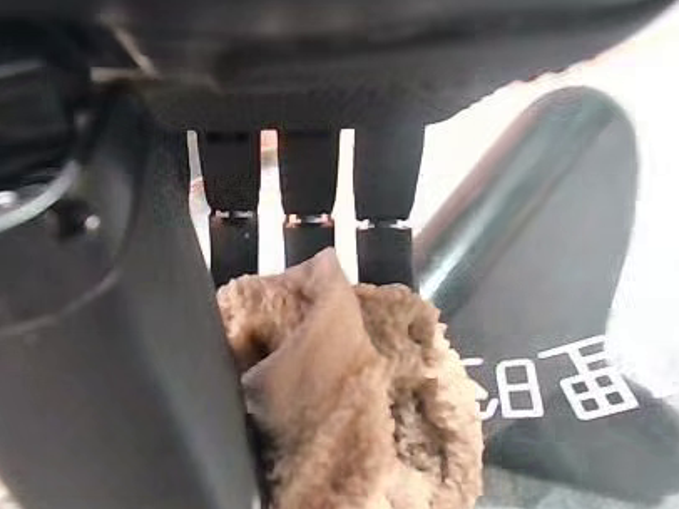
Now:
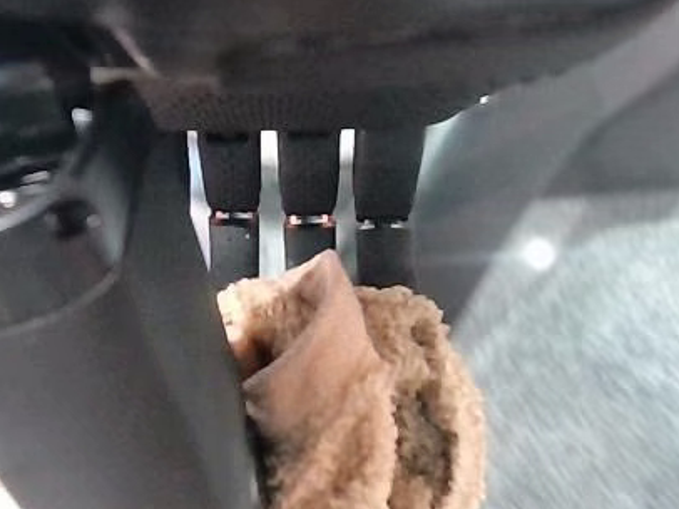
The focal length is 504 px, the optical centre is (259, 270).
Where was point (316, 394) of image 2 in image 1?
moved
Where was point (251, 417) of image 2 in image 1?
moved
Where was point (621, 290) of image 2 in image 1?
out of view
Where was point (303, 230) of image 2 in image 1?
moved
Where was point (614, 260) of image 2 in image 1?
out of view
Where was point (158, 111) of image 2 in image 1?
on the gripper
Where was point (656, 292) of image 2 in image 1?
out of view
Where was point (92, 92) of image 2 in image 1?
on the gripper
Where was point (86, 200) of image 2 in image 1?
on the gripper
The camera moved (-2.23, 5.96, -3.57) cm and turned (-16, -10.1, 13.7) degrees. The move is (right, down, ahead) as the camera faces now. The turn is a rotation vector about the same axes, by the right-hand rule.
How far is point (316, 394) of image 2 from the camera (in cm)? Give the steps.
Match in image 1: it moved, so can't triangulate
Depth by eye ~ 9.1 cm
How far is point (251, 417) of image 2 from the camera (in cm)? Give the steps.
Match in image 1: it moved, so can't triangulate
Depth by eye ~ 9.1 cm
